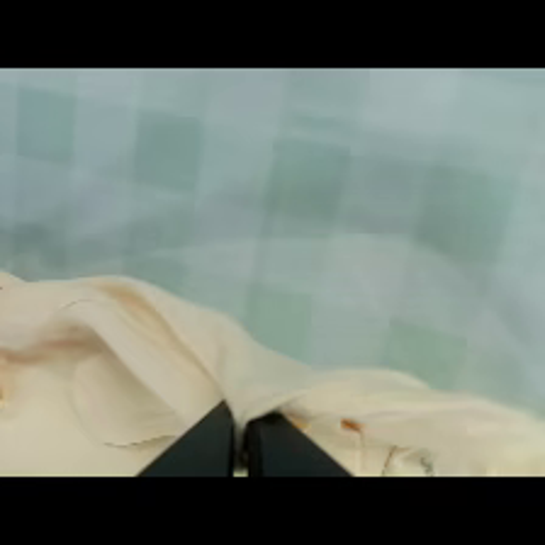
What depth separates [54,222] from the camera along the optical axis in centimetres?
34.5

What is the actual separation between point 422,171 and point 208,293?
133mm

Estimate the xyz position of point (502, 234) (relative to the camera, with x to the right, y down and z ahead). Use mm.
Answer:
(126, -32, 265)

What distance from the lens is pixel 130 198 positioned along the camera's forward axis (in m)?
0.323

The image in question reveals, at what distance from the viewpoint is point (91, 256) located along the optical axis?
34.4cm

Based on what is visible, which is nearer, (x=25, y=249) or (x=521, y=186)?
(x=521, y=186)

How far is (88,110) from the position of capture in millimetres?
316

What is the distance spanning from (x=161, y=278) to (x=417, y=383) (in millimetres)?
156

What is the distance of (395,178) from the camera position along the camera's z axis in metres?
0.274

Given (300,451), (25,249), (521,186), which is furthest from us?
(25,249)

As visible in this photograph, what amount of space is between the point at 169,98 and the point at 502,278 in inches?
7.62

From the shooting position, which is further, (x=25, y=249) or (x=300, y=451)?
(x=25, y=249)

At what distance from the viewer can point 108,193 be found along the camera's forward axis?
327 millimetres

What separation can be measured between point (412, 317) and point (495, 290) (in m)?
0.041

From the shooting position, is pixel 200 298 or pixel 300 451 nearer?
pixel 300 451

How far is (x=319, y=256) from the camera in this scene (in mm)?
297

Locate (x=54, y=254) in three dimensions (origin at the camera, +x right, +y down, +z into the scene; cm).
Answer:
(-11.5, -3.1, 35.2)

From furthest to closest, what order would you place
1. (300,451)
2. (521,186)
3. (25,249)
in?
(25,249), (521,186), (300,451)

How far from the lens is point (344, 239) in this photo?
0.952ft

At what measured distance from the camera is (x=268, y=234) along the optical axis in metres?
0.302

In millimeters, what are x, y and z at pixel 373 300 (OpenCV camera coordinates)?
(72, -1, 294)

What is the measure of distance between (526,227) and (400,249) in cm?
5.7
